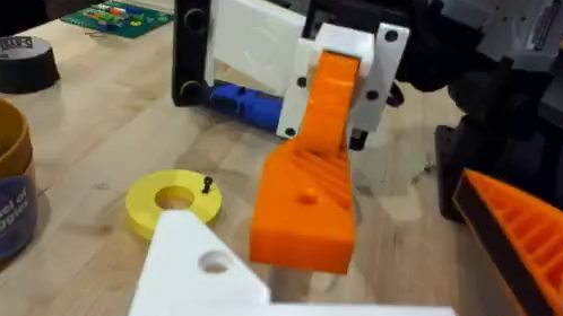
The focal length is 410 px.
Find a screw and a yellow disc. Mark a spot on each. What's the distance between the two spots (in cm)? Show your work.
Screw: at (208, 184), depth ≈ 39.8 cm
Yellow disc: at (174, 199), depth ≈ 40.4 cm
Gap across the image ≈ 3.7 cm
Depth gap = 40.4 - 39.8 = 0.6 cm
Total distance = √(gap across the image² + depth gap²) = √(3.7² + 0.6²) = 3.7 cm
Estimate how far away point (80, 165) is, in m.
0.436
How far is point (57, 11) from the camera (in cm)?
190.3
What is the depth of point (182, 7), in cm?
33.5
